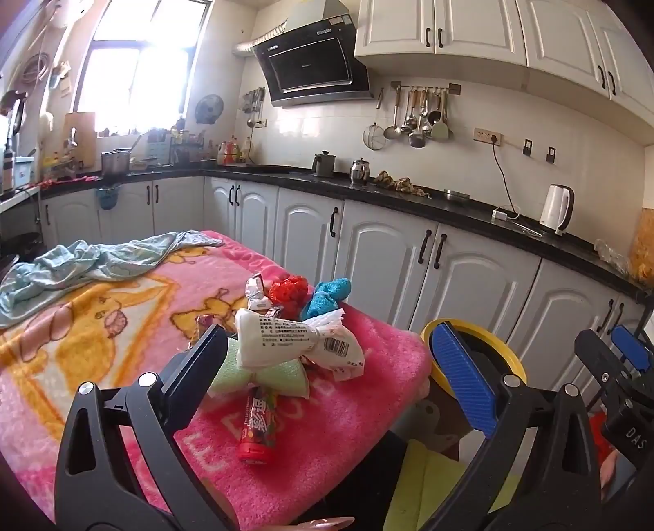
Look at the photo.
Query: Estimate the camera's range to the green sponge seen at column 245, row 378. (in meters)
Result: 0.242m
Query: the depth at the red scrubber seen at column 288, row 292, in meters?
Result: 0.420m
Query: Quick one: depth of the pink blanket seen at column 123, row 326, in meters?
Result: 0.305m
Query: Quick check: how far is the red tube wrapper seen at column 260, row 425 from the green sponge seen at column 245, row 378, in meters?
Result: 0.058m
